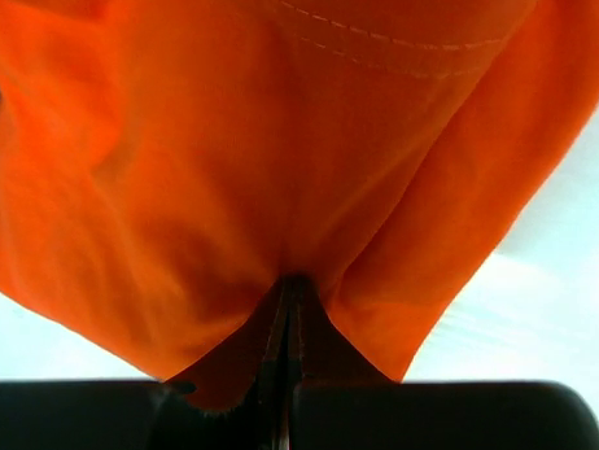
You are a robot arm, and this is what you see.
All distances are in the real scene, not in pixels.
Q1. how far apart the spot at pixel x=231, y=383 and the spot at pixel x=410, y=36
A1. 7.3 centimetres

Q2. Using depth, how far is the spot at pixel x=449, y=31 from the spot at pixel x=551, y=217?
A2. 5.9 centimetres

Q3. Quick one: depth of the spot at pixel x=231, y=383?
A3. 7.8 centimetres

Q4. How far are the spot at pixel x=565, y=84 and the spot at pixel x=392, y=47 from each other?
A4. 3.8 centimetres

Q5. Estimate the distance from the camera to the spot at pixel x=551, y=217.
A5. 13.0 centimetres

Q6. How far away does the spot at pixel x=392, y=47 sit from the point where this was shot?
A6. 10.3 centimetres

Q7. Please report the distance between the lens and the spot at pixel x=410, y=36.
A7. 10.1 centimetres

